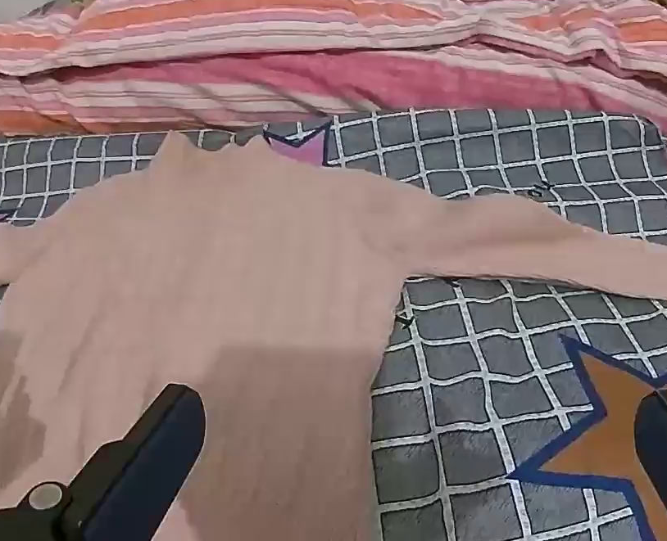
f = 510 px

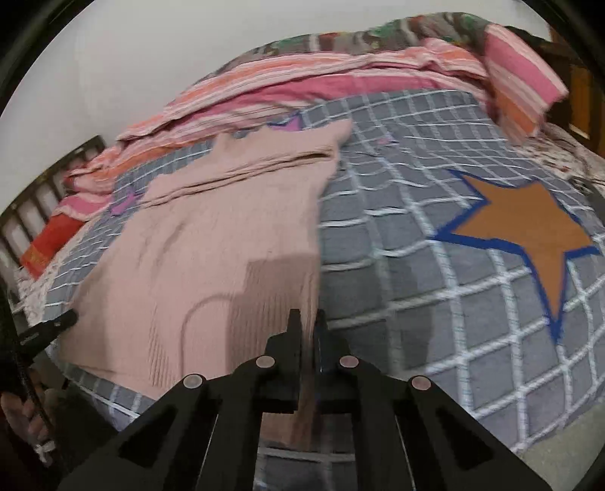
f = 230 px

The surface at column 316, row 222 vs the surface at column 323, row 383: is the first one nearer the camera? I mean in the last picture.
no

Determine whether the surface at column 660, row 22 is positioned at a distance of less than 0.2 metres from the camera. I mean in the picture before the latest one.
no

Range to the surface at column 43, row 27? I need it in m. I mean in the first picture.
0.618 metres

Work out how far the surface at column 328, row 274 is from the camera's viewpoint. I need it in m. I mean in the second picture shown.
0.149 metres

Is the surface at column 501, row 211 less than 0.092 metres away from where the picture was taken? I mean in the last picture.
no

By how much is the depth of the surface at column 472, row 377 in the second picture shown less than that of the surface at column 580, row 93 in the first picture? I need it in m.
0.422 metres

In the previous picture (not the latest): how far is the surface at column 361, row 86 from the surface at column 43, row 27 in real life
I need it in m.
0.519 metres

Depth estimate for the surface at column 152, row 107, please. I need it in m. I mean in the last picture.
0.680 metres

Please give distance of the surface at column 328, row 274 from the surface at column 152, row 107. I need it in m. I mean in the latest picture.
1.085 metres

